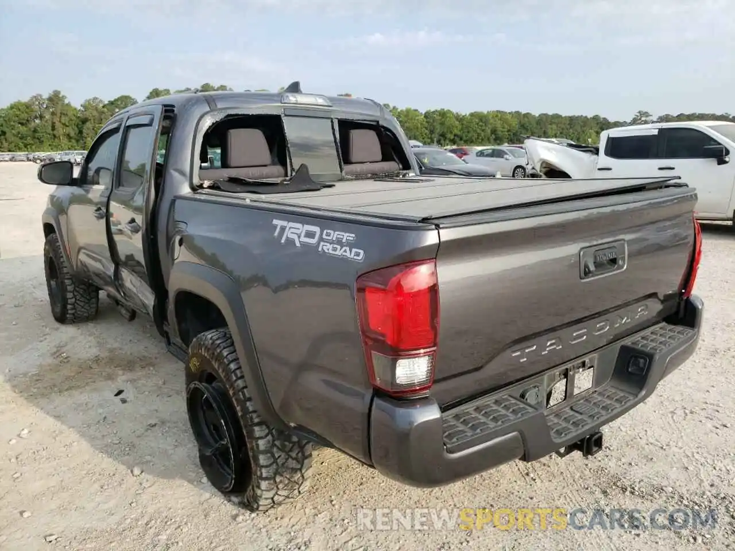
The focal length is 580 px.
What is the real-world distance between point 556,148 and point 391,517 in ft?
36.1

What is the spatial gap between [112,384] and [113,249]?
0.99 m

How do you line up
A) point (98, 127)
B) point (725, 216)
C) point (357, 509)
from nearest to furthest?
point (357, 509)
point (725, 216)
point (98, 127)

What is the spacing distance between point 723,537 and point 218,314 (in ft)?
8.41

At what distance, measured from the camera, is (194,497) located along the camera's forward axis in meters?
2.88

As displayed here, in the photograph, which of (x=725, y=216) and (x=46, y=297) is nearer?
(x=46, y=297)

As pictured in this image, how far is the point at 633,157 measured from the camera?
10.3 meters

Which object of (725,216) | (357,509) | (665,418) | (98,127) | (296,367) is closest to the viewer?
(296,367)

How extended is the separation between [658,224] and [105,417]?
11.1 feet

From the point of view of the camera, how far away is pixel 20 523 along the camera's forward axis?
8.85 ft

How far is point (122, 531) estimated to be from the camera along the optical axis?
264 centimetres

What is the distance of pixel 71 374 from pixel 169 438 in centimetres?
146

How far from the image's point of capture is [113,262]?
161 inches

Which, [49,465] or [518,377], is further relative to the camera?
[49,465]

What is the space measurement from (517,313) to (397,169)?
2.82 meters

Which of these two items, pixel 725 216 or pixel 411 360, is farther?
pixel 725 216

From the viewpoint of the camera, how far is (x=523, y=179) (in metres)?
3.77

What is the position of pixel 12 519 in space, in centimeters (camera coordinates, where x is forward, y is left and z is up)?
(273, 167, -115)

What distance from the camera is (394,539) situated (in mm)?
2549

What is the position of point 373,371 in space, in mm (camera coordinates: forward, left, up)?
(1910, -20, -317)

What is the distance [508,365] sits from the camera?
2170 mm

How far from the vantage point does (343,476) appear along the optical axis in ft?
9.93

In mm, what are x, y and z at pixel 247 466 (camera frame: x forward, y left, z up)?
(2691, 558, -888)
